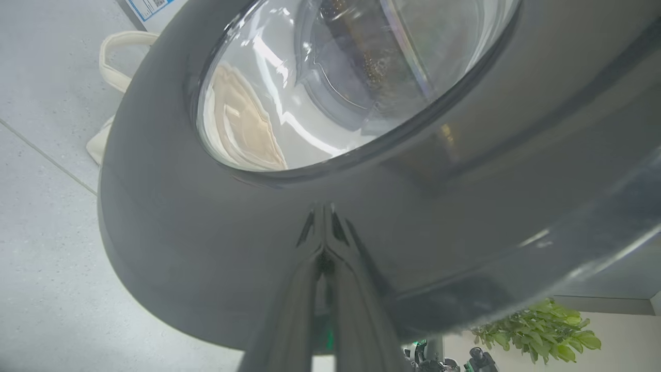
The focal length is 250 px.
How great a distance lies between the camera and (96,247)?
48.6cm
